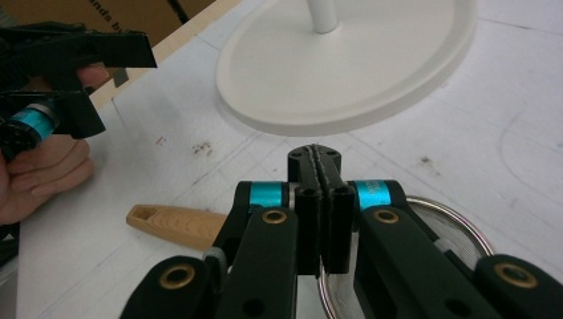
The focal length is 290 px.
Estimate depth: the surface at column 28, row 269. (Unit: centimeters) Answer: Roughly 22.2 cm
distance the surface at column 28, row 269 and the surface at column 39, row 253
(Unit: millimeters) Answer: Roughly 12 mm
